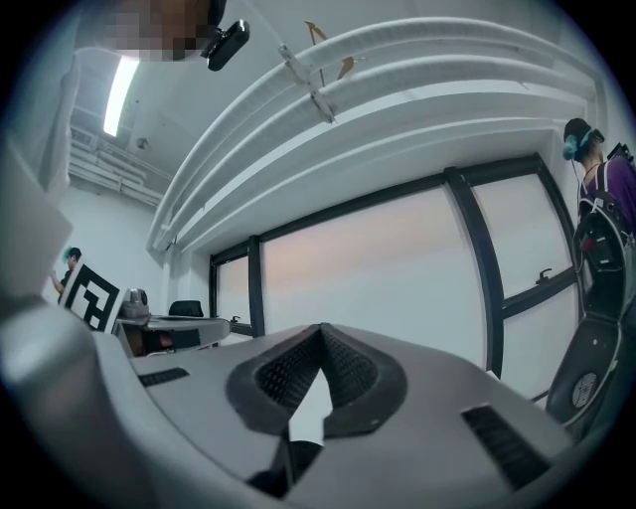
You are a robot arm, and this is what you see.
Compare the depth of the spot at column 383, row 143 and the spot at column 221, row 262. Which is farther? Format: JSON
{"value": "spot at column 221, row 262"}

camera-to-spot at column 253, row 204 minus camera-to-spot at column 399, row 192 (millimetres)? Format: JSON
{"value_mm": 189}

Is the spot at column 417, row 199 more remote from the camera than the spot at column 421, row 310? Format: JSON
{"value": true}

Camera distance of the spot at column 199, row 309 (millimetres)? Format: JSON
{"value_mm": 1190}

What is the Euclidean distance between the spot at column 383, row 143 and the spot at column 221, row 262 (millimetres)? Format: JSON
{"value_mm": 2036}

